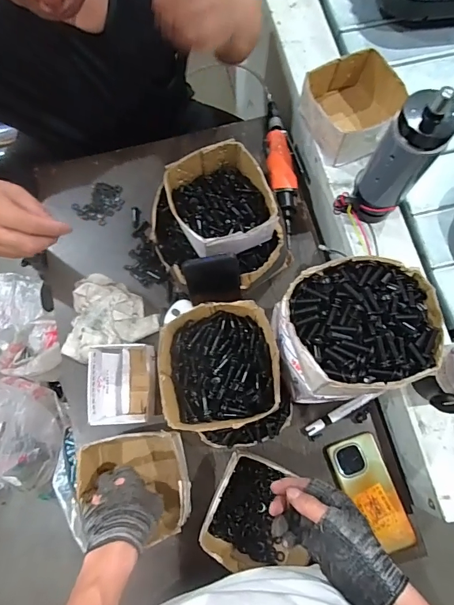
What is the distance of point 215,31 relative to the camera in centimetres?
54.1

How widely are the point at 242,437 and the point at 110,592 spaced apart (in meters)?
0.24

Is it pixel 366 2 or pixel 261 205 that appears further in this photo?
pixel 366 2

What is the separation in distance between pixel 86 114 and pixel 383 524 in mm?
848

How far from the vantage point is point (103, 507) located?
0.48 m

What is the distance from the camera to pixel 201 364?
536 mm

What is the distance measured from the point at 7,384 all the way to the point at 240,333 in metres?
0.87

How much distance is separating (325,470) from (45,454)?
891 millimetres

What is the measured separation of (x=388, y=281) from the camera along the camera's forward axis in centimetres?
42.9

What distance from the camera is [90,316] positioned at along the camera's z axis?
64.7cm

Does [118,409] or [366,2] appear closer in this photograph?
[118,409]

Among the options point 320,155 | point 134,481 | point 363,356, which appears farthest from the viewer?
point 320,155

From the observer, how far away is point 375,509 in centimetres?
58.8

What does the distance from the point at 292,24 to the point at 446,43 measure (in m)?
0.29

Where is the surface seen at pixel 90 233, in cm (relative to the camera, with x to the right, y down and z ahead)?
(-25.3, -12.8, 73.1)

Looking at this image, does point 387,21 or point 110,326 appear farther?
point 387,21

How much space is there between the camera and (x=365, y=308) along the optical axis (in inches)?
16.40

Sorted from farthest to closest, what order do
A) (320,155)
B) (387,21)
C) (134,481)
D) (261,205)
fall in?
1. (387,21)
2. (320,155)
3. (261,205)
4. (134,481)

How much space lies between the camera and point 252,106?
1.14 metres

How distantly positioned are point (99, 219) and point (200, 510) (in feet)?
1.74

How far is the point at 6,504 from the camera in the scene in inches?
48.49

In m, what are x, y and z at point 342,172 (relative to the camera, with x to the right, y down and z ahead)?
(0.198, -0.223, 0.677)

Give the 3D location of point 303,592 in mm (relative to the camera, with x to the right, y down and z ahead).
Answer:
(80, 304, 413)
